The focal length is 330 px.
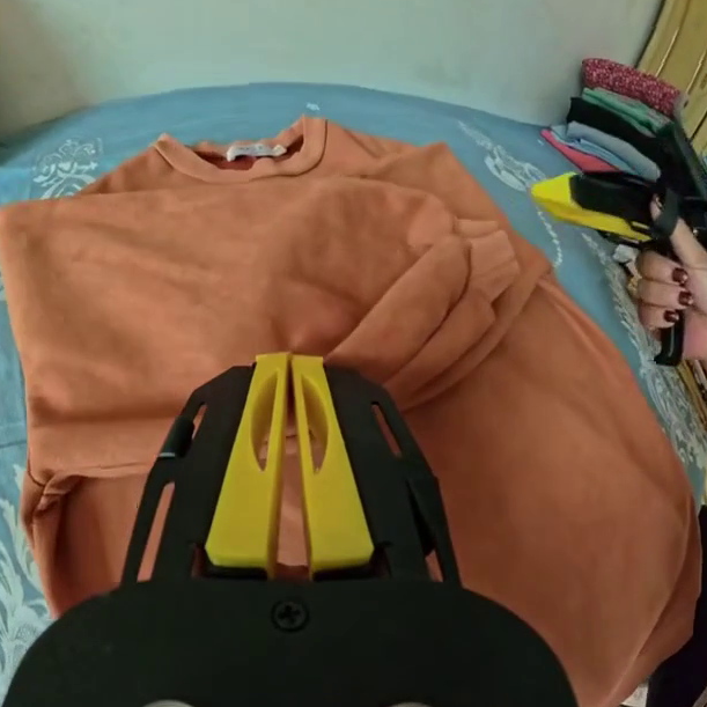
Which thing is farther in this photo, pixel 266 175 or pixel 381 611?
pixel 266 175

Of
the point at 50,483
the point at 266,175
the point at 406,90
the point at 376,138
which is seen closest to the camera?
the point at 50,483

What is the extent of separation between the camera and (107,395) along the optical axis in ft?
0.57

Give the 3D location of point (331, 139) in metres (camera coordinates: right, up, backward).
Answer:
(-0.020, 0.316, -0.426)

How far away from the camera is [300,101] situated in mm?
534

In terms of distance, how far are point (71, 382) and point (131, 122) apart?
1.668 feet

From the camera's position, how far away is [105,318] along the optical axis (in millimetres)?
194

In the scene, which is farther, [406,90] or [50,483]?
[406,90]

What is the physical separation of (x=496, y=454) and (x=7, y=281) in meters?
0.46

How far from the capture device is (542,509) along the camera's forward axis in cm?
25.7

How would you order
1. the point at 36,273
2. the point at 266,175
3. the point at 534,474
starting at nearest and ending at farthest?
the point at 36,273 → the point at 534,474 → the point at 266,175

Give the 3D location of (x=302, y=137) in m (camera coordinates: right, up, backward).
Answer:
(-0.063, 0.326, -0.426)

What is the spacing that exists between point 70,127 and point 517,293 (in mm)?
765

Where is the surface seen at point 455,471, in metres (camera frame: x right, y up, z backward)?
(0.087, -0.095, -0.255)

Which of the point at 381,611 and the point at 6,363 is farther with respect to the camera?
the point at 6,363

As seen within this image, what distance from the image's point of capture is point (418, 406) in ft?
0.89

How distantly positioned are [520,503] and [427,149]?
488 mm

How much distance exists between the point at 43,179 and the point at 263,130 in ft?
1.15

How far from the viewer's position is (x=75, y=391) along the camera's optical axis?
0.545 feet

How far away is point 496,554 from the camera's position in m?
0.23

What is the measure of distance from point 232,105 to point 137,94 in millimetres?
227

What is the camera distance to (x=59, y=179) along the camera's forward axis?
29.2 centimetres

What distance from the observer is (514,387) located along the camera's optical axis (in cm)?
31.2
